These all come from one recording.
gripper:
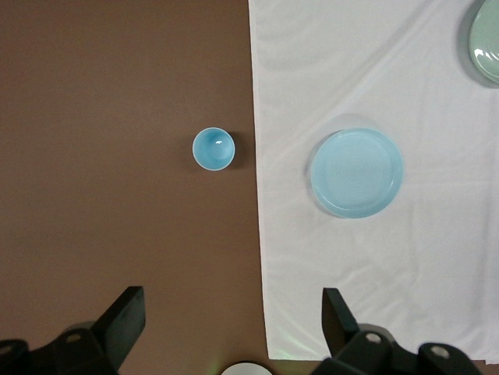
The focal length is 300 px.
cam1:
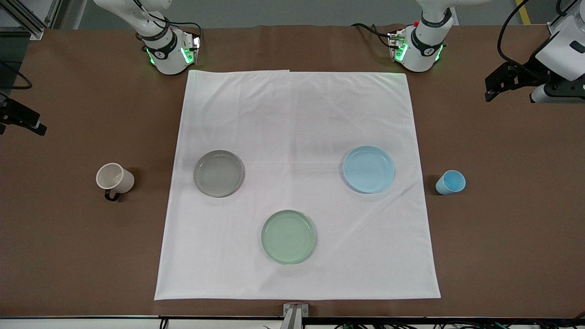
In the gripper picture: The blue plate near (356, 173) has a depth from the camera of 62 cm.
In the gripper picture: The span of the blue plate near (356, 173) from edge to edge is 19 cm.
